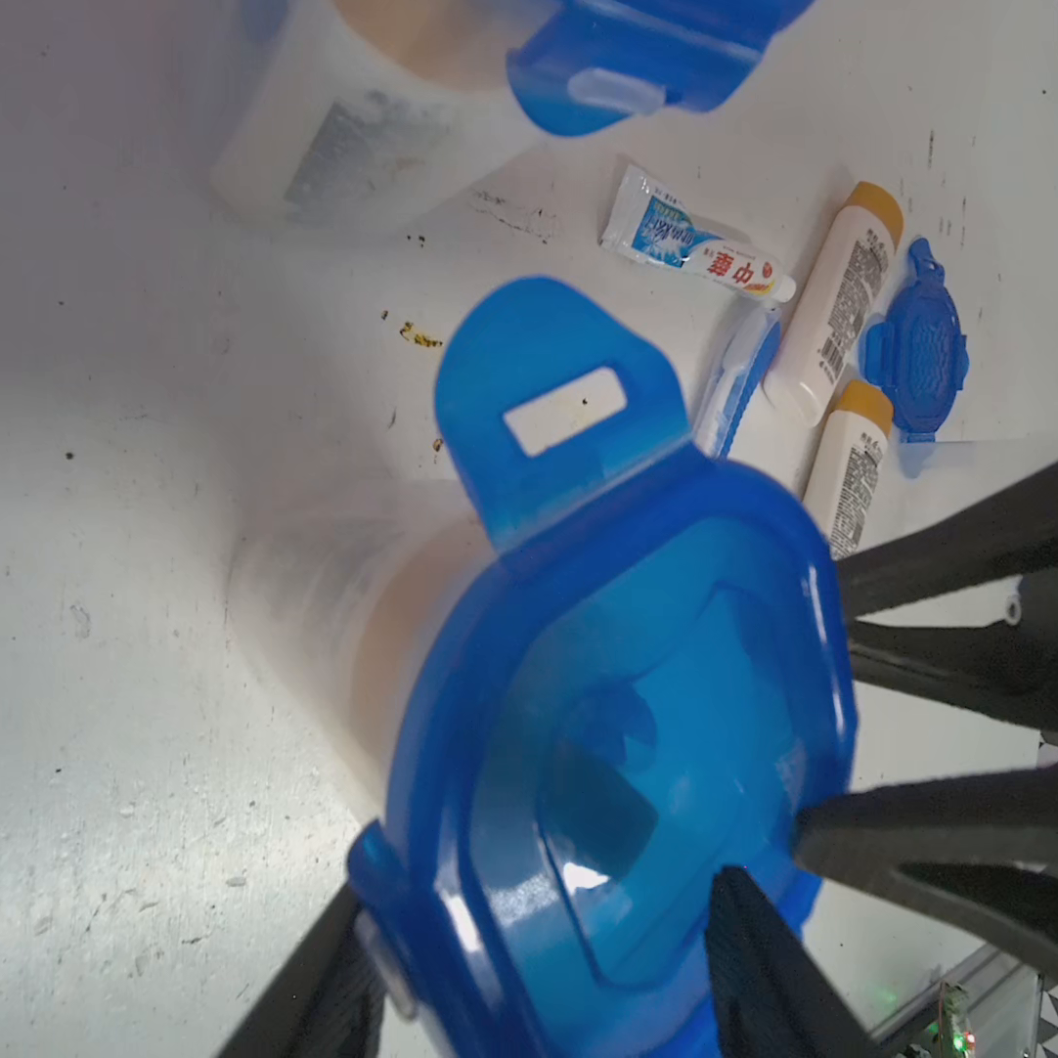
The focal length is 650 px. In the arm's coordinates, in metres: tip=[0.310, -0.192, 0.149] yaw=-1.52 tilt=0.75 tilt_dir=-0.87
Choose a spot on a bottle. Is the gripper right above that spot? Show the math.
Bottle: pixel (866, 229)
Spot straight below the gripper: (521, 887)
Offset right in the picture ≈ 0.280 m
Offset up in the picture ≈ 0.172 m
Picture right, in the arm's axes = (cos(yaw), sin(yaw)) = (cos(-1.52), sin(-1.52)) = (0.051, -0.999)
Picture up, in the arm's axes = (-sin(yaw), cos(yaw)) = (0.999, 0.051)
Move = offset right × picture right + offset up × picture up = 0.280 × (0.051, -0.999) + 0.172 × (0.999, 0.051) = (0.186, -0.271) m
Goal = tip + move = (0.310, -0.192) + (0.186, -0.271) = (0.496, -0.463) m
Length of the move = √(0.186² + (-0.271)²) = 0.329 m
Lined up (within 0.02 m)? 0.329 ≥ 0.02, so no
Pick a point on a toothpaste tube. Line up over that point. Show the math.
Toothpaste tube: pixel (651, 233)
Spot straight below the gripper: (521, 887)
Offset right in the picture ≈ 0.146 m
Offset up in the picture ≈ 0.147 m
Picture right, in the arm's axes = (cos(yaw), sin(yaw)) = (cos(-1.52), sin(-1.52)) = (0.051, -0.999)
Picture up, in the arm's axes = (-sin(yaw), cos(yaw)) = (0.999, 0.051)
Move = offset right × picture right + offset up × picture up = 0.146 × (0.051, -0.999) + 0.147 × (0.999, 0.051) = (0.154, -0.138) m
Goal = tip + move = (0.310, -0.192) + (0.154, -0.138) = (0.464, -0.330) m
Length of the move = √(0.154² + (-0.138)²) = 0.207 m
Lined up to begin with (within 0.02 m)? 0.207 ≥ 0.02, so no
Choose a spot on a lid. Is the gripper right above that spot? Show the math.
Lid: pixel (912, 363)
Spot straight below the gripper: (521, 887)
Offset right in the picture ≈ 0.360 m
Offset up in the picture ≈ 0.120 m
Picture right, in the arm's axes = (cos(yaw), sin(yaw)) = (cos(-1.52), sin(-1.52)) = (0.051, -0.999)
Picture up, in the arm's axes = (-sin(yaw), cos(yaw)) = (0.999, 0.051)
Move = offset right × picture right + offset up × picture up = 0.360 × (0.051, -0.999) + 0.120 × (0.999, 0.051) = (0.138, -0.354) m
Goal = tip + move = (0.310, -0.192) + (0.138, -0.354) = (0.448, -0.546) m
Length of the move = √(0.138² + (-0.354)²) = 0.380 m
Lined up (within 0.02 m)? 0.380 ≥ 0.02, so no
